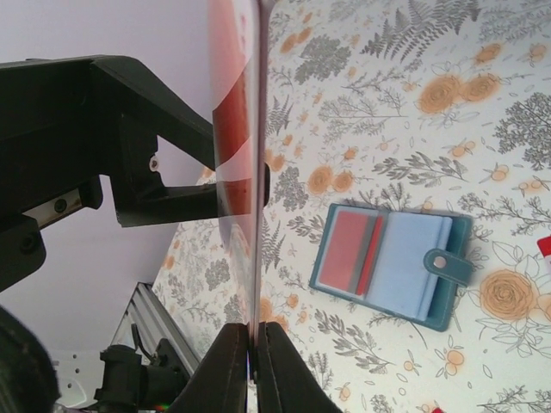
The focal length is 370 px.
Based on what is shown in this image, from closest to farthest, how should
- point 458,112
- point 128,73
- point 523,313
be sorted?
point 128,73, point 523,313, point 458,112

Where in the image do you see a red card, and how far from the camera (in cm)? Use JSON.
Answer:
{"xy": [348, 249], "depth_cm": 41.2}

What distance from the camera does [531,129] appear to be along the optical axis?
1.091ft

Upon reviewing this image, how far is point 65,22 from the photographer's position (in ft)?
2.033

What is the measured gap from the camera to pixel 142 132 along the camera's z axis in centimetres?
14.1

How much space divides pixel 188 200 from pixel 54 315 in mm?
774

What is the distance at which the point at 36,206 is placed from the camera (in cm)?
13.2

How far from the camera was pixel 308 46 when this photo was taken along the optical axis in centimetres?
63.9

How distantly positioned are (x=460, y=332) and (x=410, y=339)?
4.5 centimetres

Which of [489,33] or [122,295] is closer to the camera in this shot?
[489,33]

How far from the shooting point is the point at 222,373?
0.064 metres

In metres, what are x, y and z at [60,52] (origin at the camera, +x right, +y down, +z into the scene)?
(-0.381, -0.272, 0.626)

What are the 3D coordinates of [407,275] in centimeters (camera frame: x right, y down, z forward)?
(12.2, 6.4, 35.1)

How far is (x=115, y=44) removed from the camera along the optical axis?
67.3 cm

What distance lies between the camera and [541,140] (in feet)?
1.061

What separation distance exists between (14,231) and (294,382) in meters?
0.109

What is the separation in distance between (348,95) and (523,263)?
0.310m

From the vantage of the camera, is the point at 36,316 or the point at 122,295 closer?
the point at 36,316
